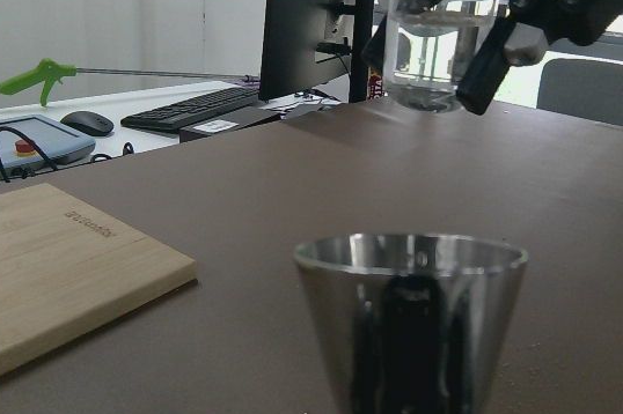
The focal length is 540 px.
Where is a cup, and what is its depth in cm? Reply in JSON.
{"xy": [412, 309], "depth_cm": 12.4}
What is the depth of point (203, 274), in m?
0.464
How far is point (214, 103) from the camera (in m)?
1.320
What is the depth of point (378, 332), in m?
0.126
